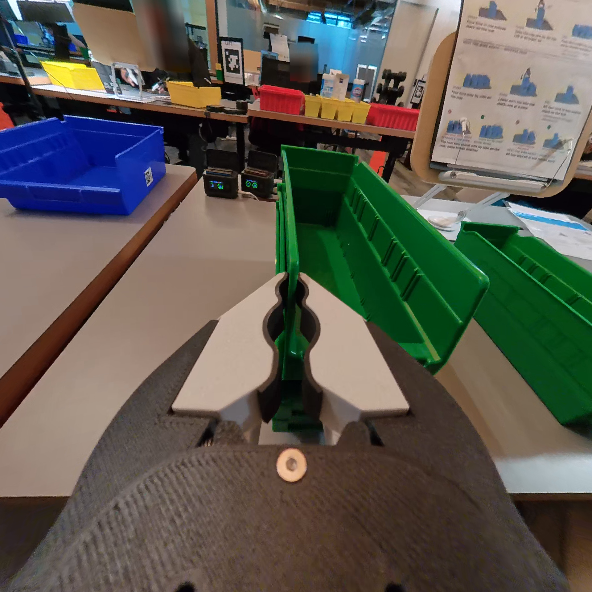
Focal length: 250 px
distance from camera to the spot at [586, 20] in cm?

43.3

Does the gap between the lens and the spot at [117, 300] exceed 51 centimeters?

No.

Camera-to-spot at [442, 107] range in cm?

44.2

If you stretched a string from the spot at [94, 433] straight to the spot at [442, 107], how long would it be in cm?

66.7

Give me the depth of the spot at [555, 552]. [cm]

31.2

